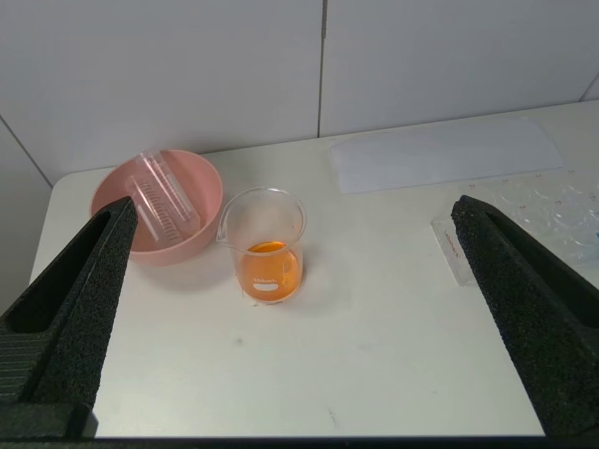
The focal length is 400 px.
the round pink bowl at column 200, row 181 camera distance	48.7 centimeters
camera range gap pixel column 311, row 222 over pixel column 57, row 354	43.7 centimeters
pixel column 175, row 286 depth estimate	45.6 centimeters
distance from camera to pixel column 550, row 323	8.4 centimeters
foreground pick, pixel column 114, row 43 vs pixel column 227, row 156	Pixel column 114, row 43
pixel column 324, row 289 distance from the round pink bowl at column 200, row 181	19.8 centimeters
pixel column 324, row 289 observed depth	45.3 centimeters
